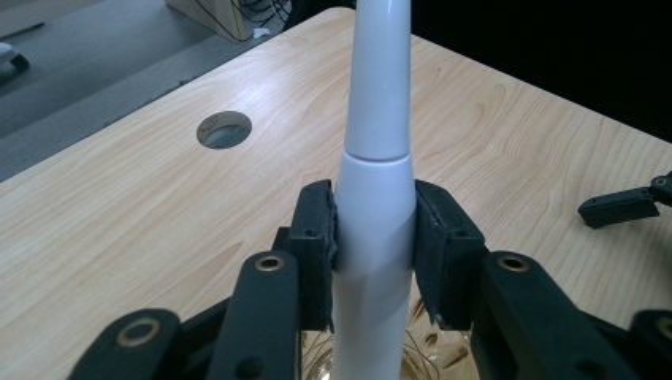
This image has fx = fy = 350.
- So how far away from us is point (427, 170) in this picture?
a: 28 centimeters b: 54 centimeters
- a
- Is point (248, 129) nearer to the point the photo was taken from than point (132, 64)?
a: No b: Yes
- b
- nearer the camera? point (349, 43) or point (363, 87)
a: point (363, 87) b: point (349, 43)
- a
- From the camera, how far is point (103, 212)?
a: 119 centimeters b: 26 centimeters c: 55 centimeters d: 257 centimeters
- b
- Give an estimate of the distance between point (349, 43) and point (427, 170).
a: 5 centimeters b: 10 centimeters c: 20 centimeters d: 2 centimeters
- c
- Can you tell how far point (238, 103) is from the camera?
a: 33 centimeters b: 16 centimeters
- a
